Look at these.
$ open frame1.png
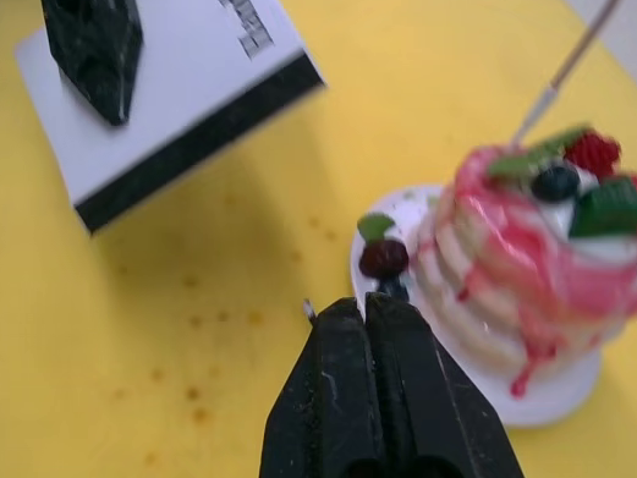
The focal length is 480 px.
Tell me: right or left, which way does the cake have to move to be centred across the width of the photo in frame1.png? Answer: left
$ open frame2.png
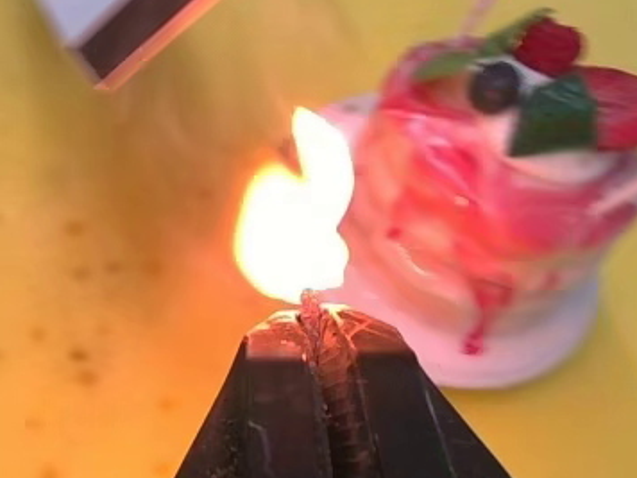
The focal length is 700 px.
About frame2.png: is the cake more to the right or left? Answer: right
